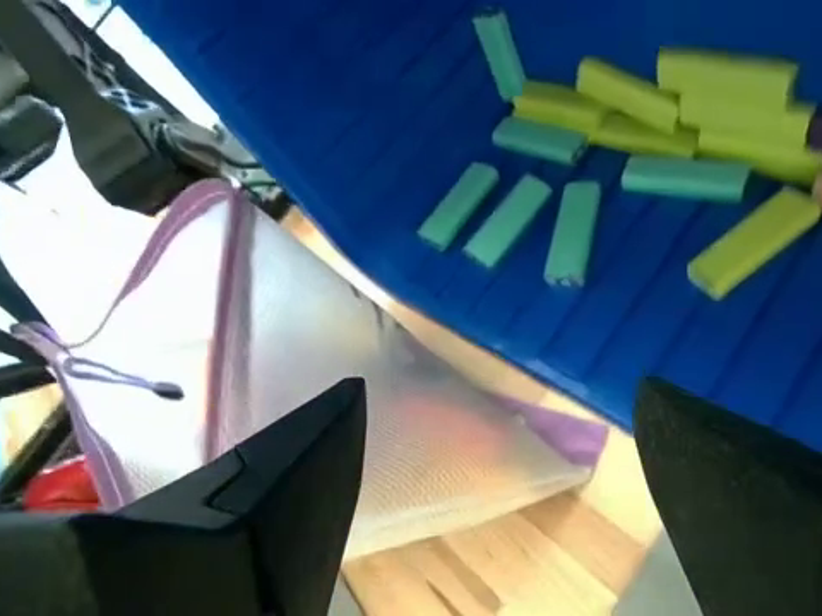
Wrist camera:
[request] What's the distance from the claw tips to the teal block at x=506, y=225?
[reply] I estimate 29.7 cm.
